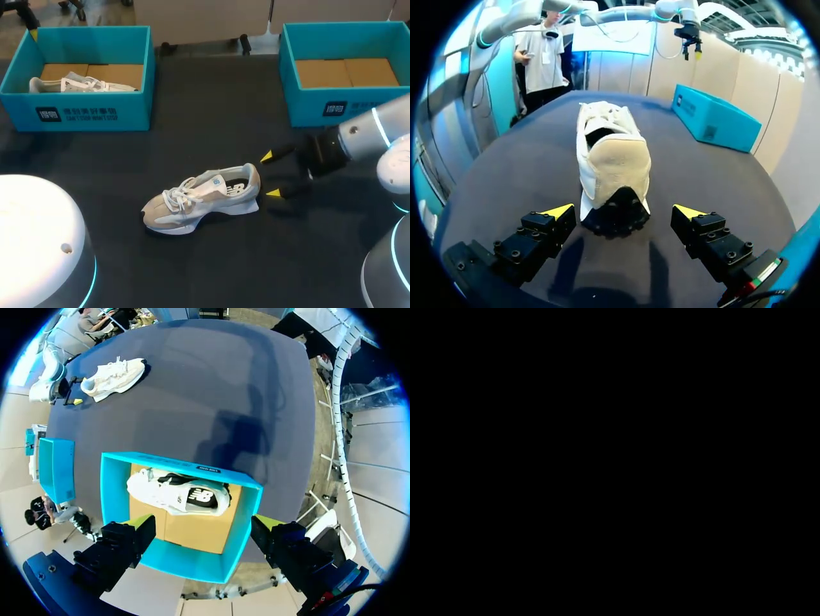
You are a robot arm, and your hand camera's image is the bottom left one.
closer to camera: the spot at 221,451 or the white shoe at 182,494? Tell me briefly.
I'd say the white shoe at 182,494.
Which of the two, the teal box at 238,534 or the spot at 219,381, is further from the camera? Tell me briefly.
The spot at 219,381 is further.
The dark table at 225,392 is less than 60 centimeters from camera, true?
Yes
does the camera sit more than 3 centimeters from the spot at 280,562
Yes
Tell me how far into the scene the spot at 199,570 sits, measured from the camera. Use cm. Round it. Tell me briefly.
31 centimeters or so.
